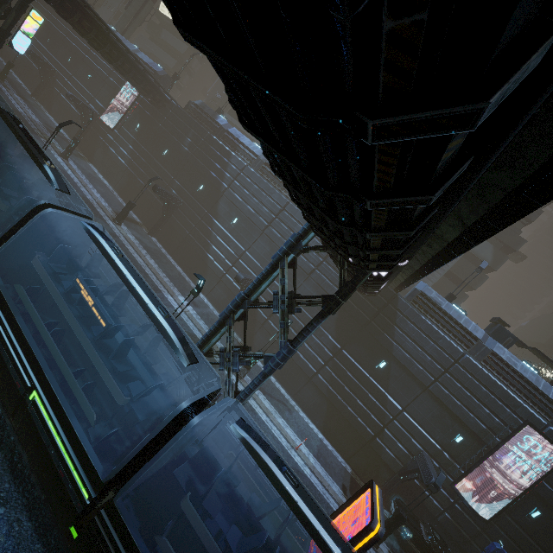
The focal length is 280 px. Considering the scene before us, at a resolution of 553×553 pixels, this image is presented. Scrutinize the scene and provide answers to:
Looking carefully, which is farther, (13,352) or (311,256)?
(311,256)

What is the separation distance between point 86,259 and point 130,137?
71.1 feet

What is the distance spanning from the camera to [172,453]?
7289 mm

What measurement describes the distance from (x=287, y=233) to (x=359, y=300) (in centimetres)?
843

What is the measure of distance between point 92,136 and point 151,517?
1591 inches

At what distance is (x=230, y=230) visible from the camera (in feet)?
87.3

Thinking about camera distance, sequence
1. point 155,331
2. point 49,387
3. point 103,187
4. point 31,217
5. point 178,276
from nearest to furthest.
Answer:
point 49,387, point 31,217, point 155,331, point 178,276, point 103,187

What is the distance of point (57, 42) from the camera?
38.8 meters

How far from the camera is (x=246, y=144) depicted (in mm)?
27641

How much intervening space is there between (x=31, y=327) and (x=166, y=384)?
473 centimetres

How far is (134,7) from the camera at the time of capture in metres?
39.0

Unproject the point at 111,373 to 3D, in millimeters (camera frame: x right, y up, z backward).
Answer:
(-4579, -2704, -7691)

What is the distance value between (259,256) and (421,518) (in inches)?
897

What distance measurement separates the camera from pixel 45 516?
7.91 m

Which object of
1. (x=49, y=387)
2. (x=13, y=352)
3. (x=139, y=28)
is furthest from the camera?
(x=139, y=28)

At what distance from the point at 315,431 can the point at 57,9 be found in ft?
123

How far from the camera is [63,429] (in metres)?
7.19

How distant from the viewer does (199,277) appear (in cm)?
1164

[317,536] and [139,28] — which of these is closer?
[317,536]

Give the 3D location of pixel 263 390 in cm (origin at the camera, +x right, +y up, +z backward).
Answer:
(-93, -844, -2053)

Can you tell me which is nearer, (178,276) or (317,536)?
(317,536)

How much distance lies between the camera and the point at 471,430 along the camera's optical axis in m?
18.8

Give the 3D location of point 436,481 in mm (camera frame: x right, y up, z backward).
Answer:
(8854, -11336, -15273)
